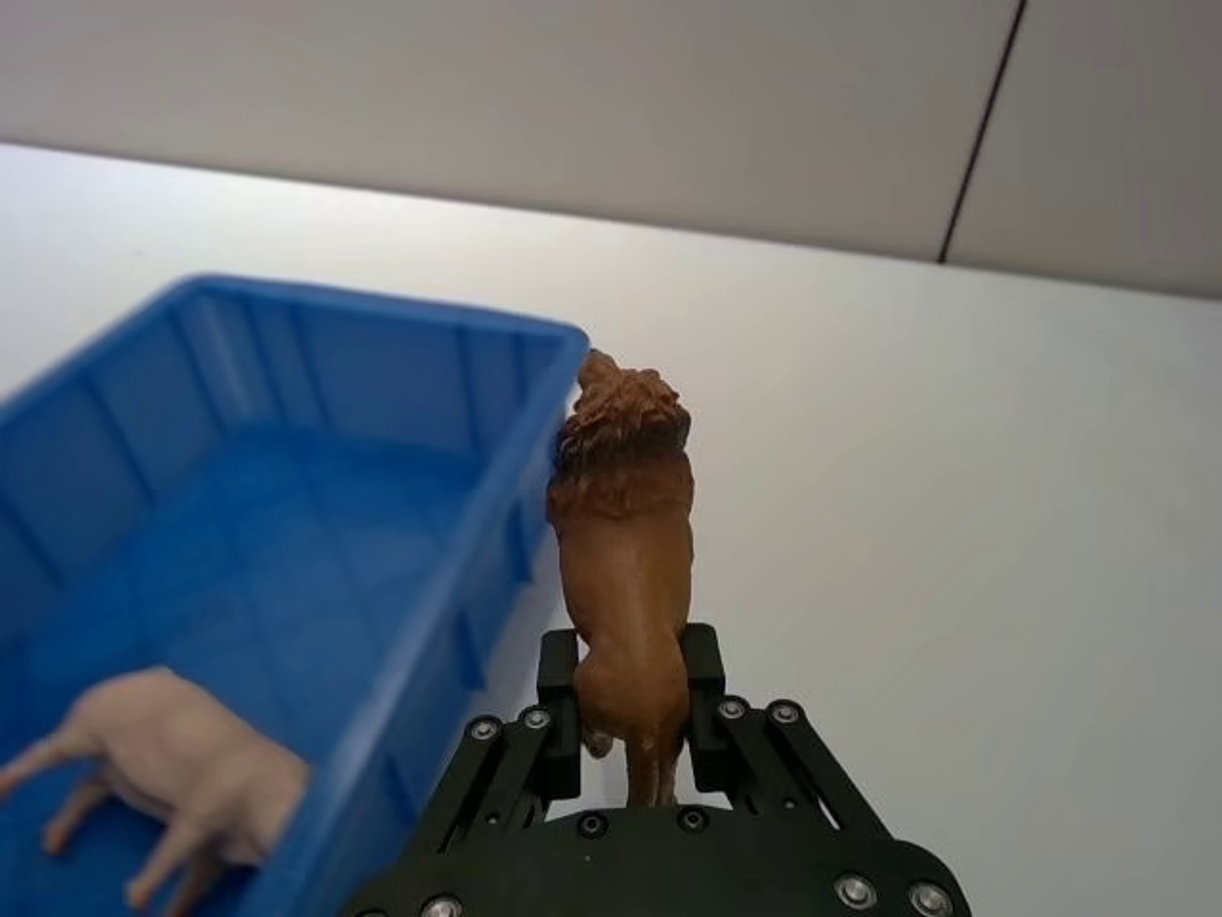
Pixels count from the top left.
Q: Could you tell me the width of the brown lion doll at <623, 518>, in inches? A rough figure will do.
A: 1 inch
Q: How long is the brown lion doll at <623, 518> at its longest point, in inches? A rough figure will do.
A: 3 inches
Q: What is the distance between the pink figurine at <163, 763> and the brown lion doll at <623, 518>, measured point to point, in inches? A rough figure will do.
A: 5 inches
